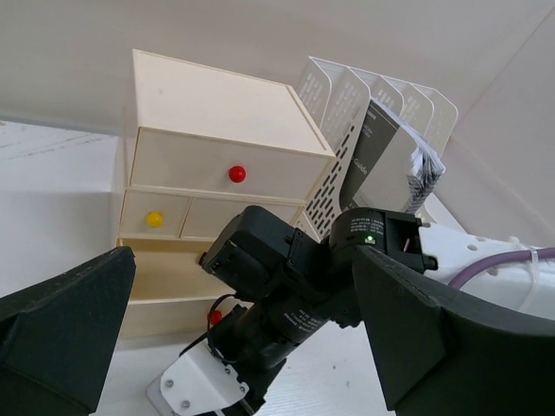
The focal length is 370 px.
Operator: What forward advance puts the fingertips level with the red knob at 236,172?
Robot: Approx. 21.1 cm.
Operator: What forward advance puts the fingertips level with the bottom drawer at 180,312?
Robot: Approx. 10.3 cm.
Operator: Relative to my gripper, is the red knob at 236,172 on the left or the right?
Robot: Left.
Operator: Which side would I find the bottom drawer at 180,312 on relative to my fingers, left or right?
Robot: Left.
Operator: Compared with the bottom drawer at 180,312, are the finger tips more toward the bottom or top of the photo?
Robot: Top.
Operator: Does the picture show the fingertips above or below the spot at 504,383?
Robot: Above.
